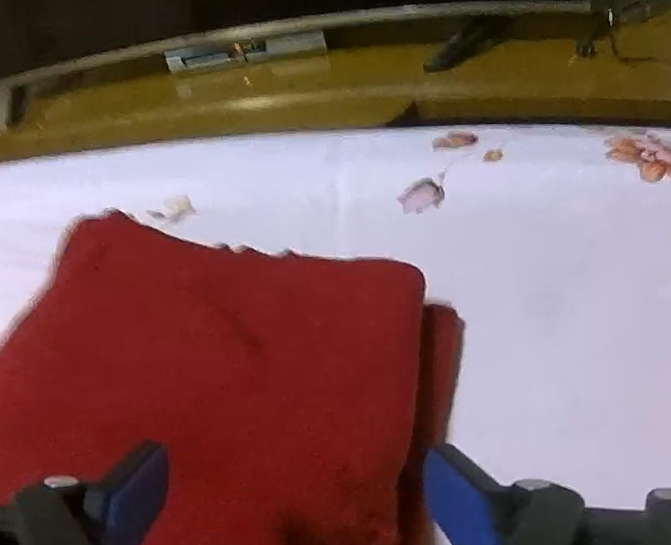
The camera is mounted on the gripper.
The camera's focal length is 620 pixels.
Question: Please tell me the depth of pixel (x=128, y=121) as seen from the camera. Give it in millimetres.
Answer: around 900 mm

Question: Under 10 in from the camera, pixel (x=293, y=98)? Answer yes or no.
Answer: no

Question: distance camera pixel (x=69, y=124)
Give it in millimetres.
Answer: around 952 mm

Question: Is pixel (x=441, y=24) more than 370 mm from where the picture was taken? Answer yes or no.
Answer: yes

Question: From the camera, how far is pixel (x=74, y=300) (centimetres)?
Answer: around 36.2 cm

